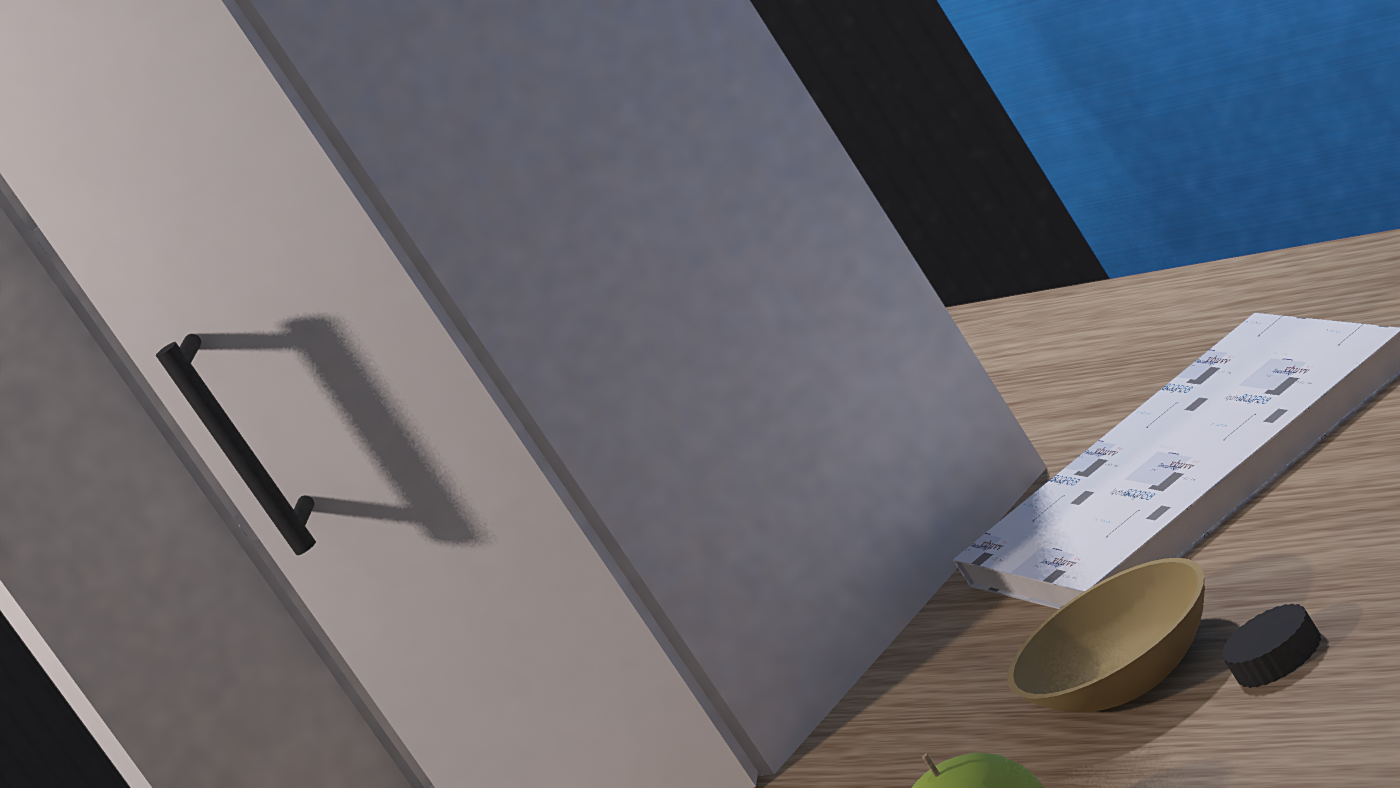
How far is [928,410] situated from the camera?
6.678ft

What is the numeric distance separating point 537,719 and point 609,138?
27.1cm

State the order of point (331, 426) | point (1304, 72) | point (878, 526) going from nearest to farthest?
point (331, 426) → point (878, 526) → point (1304, 72)

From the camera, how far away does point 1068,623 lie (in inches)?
72.50

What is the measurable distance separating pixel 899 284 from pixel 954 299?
2842mm

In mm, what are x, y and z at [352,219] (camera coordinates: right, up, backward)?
(-153, 77, -1843)

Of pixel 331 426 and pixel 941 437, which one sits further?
pixel 941 437

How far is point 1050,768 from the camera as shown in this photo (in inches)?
69.88

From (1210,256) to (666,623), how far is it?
71.5 cm

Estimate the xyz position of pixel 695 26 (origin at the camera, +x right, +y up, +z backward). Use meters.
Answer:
(-0.002, 0.174, -1.977)

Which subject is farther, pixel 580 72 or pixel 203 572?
pixel 203 572

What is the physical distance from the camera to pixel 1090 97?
250.9 cm

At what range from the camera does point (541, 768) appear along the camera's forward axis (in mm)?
1941

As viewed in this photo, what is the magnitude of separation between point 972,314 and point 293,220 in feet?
1.982

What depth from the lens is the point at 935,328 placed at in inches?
80.56

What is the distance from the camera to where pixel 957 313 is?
2.366m

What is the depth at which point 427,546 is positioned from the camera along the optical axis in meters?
1.902

